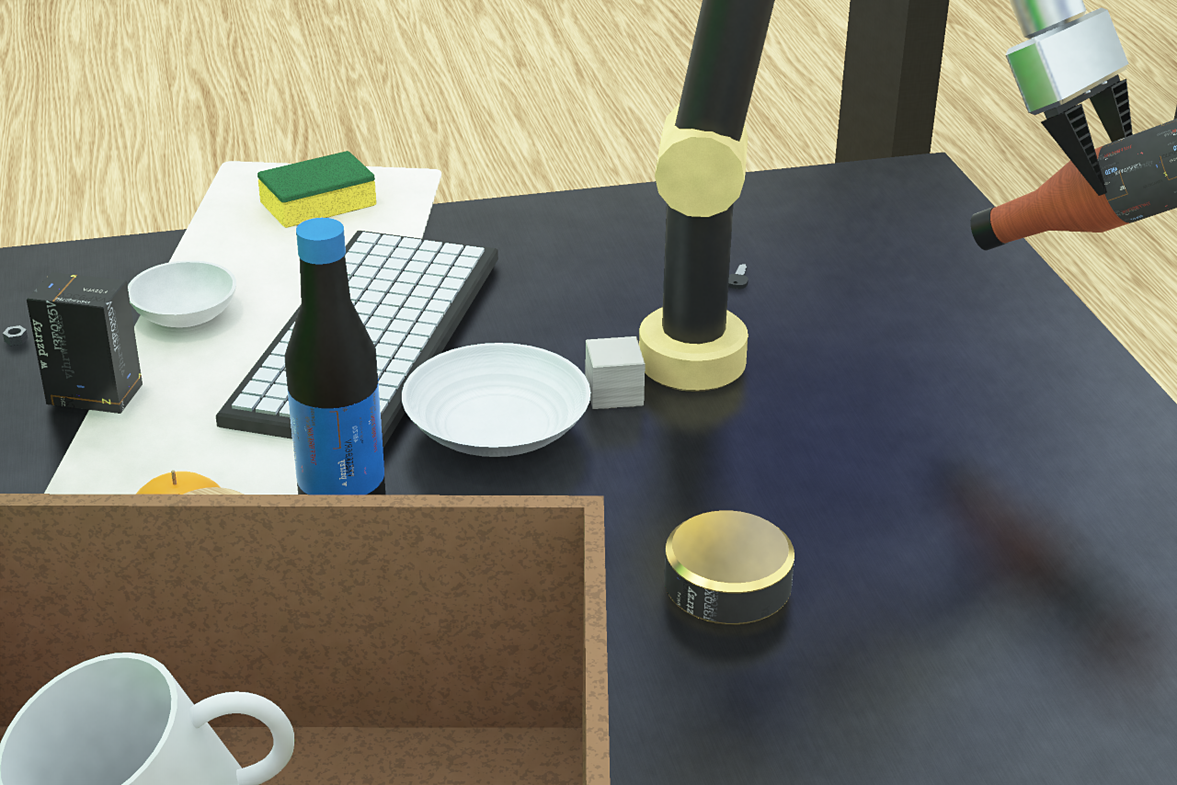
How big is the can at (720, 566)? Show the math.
True size ≈ 8.3 cm
Edges: (665, 563), (793, 572)
Size in pixels = sqrt((793 - 665)^2 + (572 - 563)^2) = 128 px
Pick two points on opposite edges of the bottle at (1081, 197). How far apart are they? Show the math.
True size ≈ 5.4 cm
Edges: (1069, 162), (1094, 232)
Size in pixels = sqrt((1094 - 1069)^2 + (232 - 162)^2) = 74 px
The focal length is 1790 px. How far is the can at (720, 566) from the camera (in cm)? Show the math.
Depth = focal length * true size / size in pixels = 1790 * 8.3 / 128 = 116.1 cm
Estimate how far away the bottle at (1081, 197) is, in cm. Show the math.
Depth = focal length * true size / size in pixels = 1790 * 5.4 / 74 = 130.6 cm
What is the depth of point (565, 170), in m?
3.363
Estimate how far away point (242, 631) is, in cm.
103.5
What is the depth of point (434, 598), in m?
1.023
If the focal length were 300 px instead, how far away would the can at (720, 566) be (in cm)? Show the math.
Depth = focal length * true size / size in pixels = 300 * 8.3 / 128 = 19.5 cm
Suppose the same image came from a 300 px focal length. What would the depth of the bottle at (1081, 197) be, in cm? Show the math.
Depth = focal length * true size / size in pixels = 300 * 5.4 / 74 = 21.9 cm
